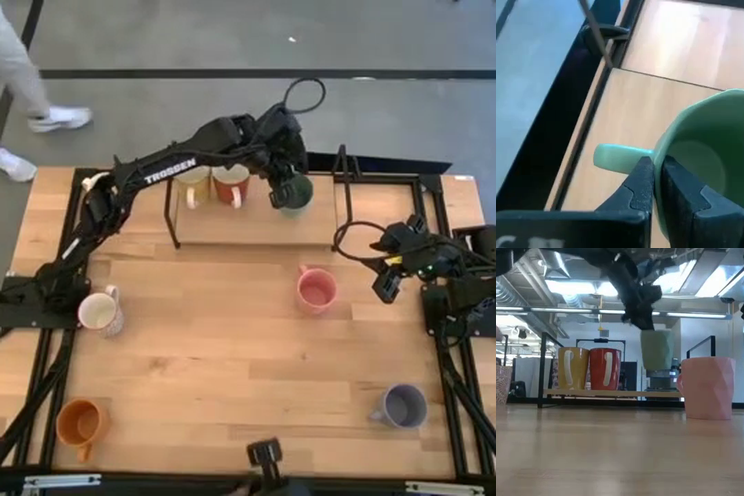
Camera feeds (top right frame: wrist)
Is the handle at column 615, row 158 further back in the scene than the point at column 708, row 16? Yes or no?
no

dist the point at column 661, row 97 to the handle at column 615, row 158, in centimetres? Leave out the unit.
18.7

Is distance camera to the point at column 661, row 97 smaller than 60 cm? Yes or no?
yes

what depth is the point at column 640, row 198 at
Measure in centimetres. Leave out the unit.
6.5

